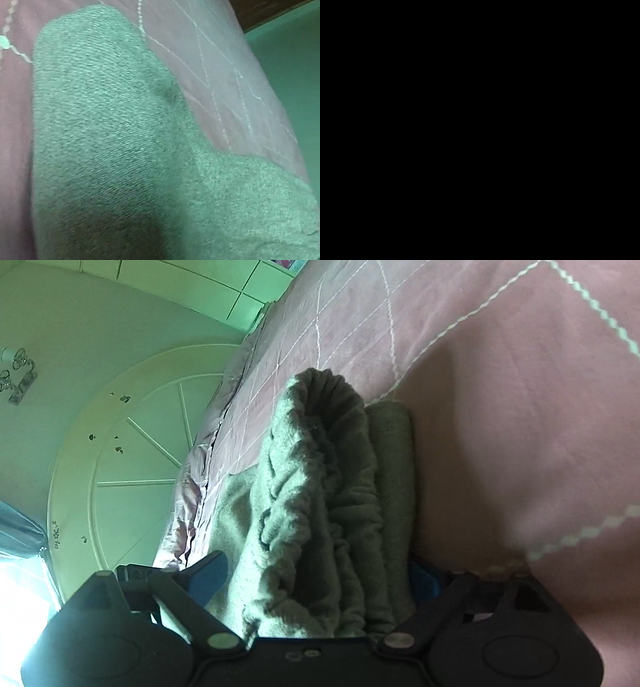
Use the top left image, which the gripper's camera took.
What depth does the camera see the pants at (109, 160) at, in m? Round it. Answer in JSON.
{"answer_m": 0.12}
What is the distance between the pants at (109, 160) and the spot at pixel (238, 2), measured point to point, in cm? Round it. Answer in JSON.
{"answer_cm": 290}
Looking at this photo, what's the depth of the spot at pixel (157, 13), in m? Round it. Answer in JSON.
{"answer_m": 0.43}
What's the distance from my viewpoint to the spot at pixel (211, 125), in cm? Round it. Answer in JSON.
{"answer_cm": 40}
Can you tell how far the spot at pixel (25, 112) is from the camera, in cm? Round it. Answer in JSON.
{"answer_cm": 15}
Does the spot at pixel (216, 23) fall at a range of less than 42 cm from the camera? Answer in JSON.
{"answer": false}
